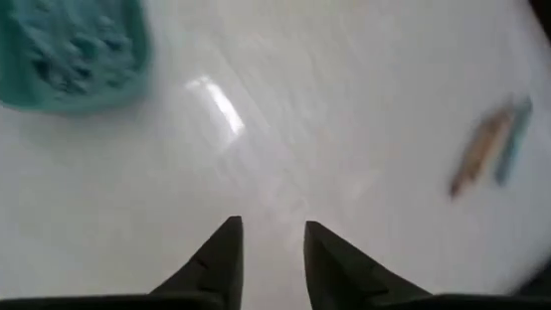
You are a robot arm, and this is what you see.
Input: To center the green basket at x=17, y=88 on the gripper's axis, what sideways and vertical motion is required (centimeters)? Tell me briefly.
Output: Shift it 16.2 centimetres left and 3.9 centimetres up.
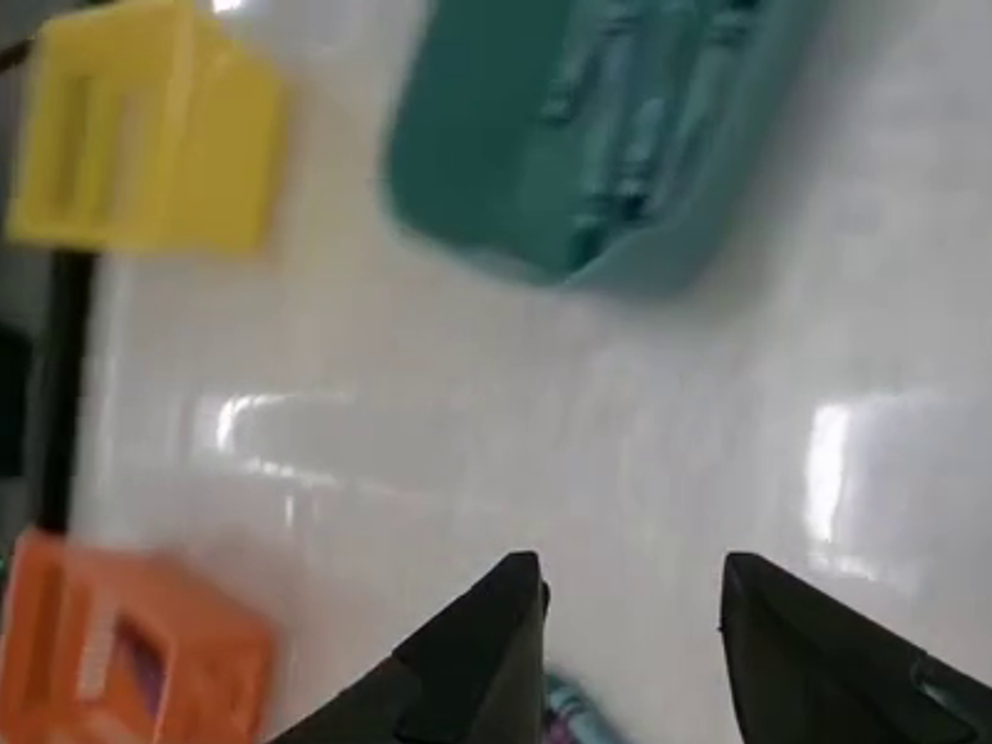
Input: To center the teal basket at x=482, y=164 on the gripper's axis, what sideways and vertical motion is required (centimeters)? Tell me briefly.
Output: Shift it 3.7 centimetres left and 5.5 centimetres up.
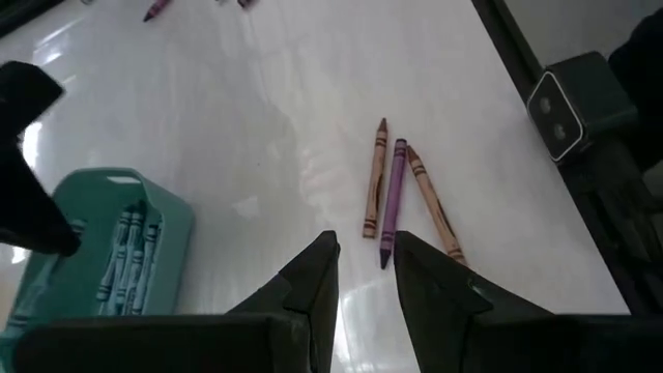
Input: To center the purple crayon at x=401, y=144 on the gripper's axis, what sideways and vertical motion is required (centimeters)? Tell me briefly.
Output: Shift it 3.9 centimetres right and 0.2 centimetres up.
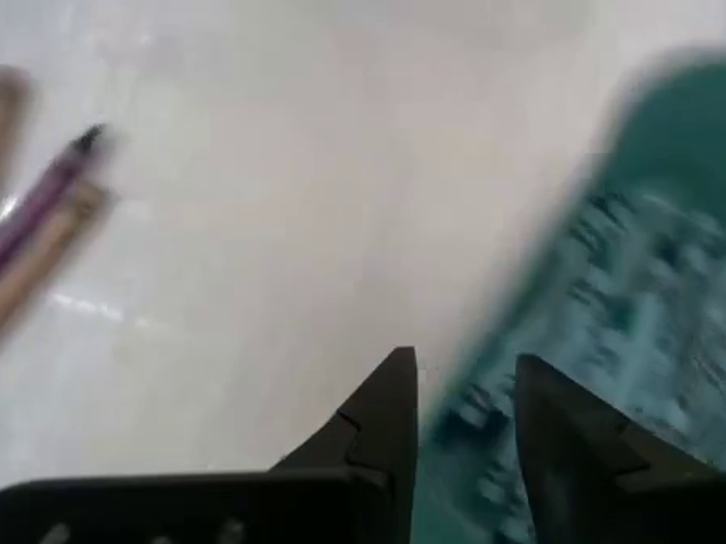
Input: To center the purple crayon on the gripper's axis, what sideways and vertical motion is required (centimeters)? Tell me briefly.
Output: Shift it 16.4 centimetres left and 0.9 centimetres up.
